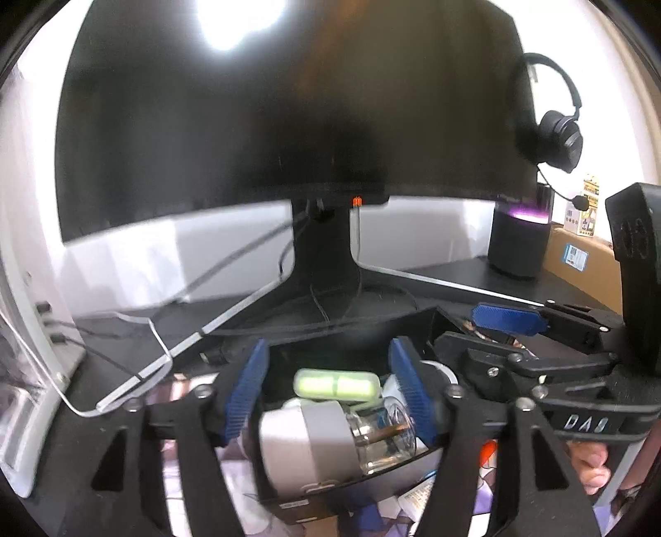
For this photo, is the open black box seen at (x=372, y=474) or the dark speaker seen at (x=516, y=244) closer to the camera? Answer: The open black box is nearer.
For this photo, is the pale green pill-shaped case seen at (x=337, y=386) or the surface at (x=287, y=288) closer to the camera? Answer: The pale green pill-shaped case seen at (x=337, y=386) is nearer.
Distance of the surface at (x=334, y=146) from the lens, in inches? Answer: 7.6 inches or so.
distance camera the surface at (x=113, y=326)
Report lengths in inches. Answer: Somewhere near 12.0 inches.
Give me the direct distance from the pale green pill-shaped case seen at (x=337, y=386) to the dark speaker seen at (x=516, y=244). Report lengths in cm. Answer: Around 45.6 centimeters.
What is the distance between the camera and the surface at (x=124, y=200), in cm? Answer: It's 15.9 centimeters away.
